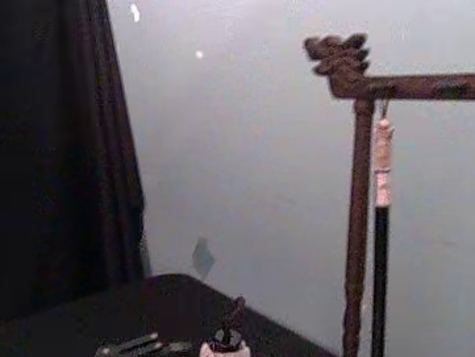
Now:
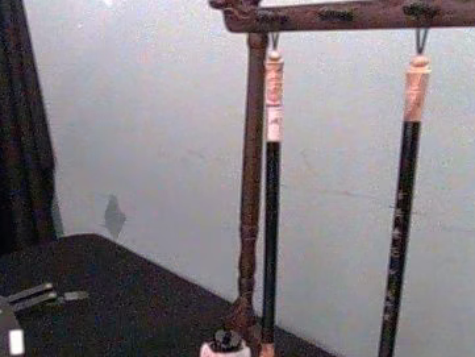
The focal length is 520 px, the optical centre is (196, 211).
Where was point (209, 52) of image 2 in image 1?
[301, 101]
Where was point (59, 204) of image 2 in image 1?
[147, 242]
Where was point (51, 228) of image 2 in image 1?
[140, 266]
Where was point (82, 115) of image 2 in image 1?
[172, 159]
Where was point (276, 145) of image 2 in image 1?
[385, 210]
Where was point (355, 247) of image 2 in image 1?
[459, 298]
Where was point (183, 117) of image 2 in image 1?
[274, 164]
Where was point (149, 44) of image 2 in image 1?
[239, 93]
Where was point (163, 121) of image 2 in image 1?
[254, 167]
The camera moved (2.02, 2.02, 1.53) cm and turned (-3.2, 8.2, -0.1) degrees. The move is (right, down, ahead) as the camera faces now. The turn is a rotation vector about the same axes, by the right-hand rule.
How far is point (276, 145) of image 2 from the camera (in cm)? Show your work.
Same point in image 1: (385, 210)
Lens distortion: small
With the camera's turn undone = (385, 210) rotated by (3.2, -8.2, 0.1) degrees = (305, 182)
Parallax in y = 182 - 145 = 37 px
Pixels from centre = 182 - 211 = -29 px
Depth = (focal length * move down - pixels from centre * move ahead) / parallax = (520 * 2.02 - (-29) * 1.53) / 37 = (1050.4 - (-44.37)) / 37 = 1094.77 / 37 = 29.6 cm
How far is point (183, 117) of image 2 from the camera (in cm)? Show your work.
Same point in image 1: (274, 164)
Lens distortion: small
With the camera's turn undone = (274, 164) rotated by (3.2, -8.2, 0.1) degrees = (199, 135)
Parallax in y = 135 - 117 = 18 px
Pixels from centre = 135 - 211 = -76 px
Depth = (focal length * move down - pixels from centre * move ahead) / parallax = (520 * 2.02 - (-76) * 1.53) / 18 = (1050.4 - (-116.28)) / 18 = 1166.68 / 18 = 64.8 cm
